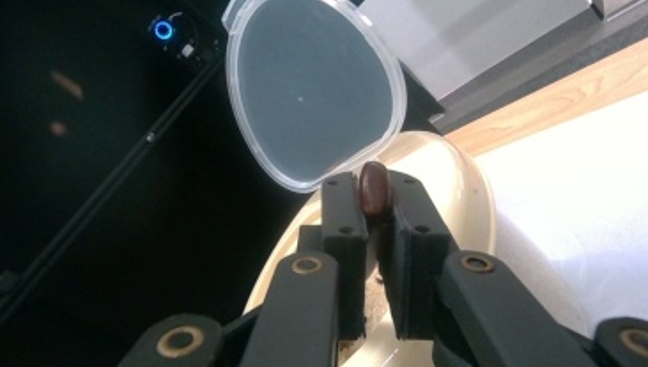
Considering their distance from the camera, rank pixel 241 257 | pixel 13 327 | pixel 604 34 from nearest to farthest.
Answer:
pixel 13 327, pixel 241 257, pixel 604 34

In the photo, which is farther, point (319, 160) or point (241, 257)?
point (241, 257)

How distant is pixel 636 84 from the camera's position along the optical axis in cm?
34.7

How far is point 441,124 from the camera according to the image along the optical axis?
6.806 feet

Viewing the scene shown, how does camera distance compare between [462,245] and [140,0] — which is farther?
[140,0]

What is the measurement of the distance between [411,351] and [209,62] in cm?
150.3

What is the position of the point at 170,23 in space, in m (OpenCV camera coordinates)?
(-0.564, -0.589, 1.428)

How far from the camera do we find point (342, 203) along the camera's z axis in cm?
9.5

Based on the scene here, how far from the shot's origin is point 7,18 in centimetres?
115.1

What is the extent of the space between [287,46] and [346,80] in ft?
0.165

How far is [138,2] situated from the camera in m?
1.386

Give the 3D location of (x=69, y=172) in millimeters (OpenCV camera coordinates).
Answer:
(-743, -31, 1140)

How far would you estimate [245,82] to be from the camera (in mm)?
297

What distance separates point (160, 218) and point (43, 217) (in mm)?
306

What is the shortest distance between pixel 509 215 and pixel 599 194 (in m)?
0.077

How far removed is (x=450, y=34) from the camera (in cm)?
186.0

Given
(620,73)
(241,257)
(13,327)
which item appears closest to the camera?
(620,73)

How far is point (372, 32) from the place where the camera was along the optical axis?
7.82 inches

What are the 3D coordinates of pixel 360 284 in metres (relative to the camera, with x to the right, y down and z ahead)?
(0.008, 0.021, 0.081)

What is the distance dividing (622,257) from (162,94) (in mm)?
1402

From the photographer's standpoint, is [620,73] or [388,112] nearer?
[388,112]

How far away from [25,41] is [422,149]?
1399 mm

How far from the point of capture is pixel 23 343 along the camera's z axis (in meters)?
0.995
